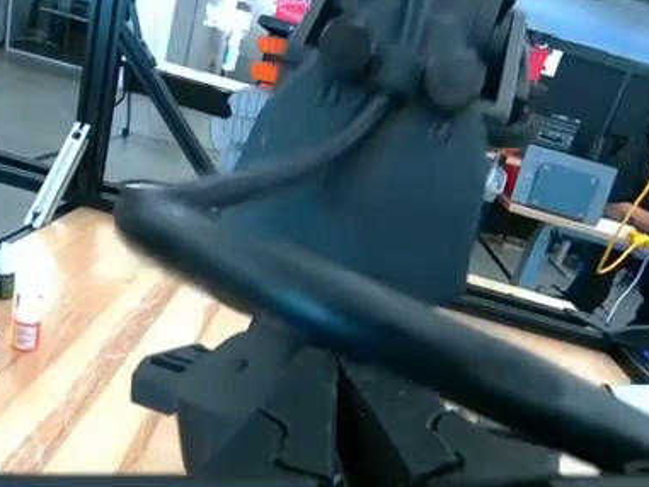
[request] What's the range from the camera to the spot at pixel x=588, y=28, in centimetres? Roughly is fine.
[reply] 407 cm.
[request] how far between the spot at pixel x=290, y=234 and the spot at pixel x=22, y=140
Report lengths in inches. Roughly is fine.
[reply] 127 in.
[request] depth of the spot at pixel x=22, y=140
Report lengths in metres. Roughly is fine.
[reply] 2.87 m.
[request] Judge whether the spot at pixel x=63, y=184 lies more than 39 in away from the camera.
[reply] No.
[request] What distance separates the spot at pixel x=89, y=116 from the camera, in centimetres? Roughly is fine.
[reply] 68 cm.
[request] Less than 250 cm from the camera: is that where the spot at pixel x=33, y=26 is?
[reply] No.
